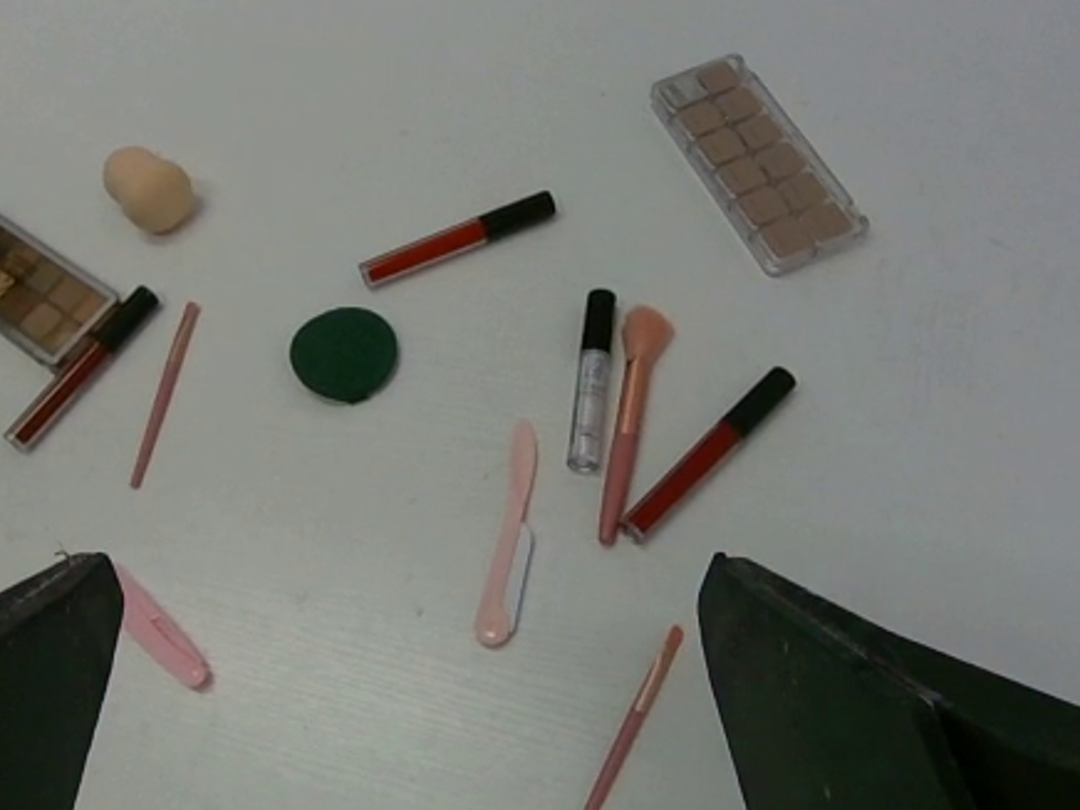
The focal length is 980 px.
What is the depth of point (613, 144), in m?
0.510
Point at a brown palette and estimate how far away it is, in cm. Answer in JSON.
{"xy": [16, 278], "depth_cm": 52.4}
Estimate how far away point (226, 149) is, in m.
0.549
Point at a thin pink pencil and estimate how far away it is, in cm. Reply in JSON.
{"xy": [164, 392], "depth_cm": 48.3}
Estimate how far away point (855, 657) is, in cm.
9.7
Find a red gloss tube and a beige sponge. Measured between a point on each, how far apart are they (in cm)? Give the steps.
Red gloss tube: at (461, 239), depth ≈ 48.8 cm
Beige sponge: at (147, 191), depth ≈ 50.4 cm
Offset in the image plane ≈ 16.4 cm
Depth offset = 50.4 − 48.8 = 1.6 cm
Total distance = √(offset in the image plane² + depth offset²) = √(16.4² + 1.6²) = 16.5 cm
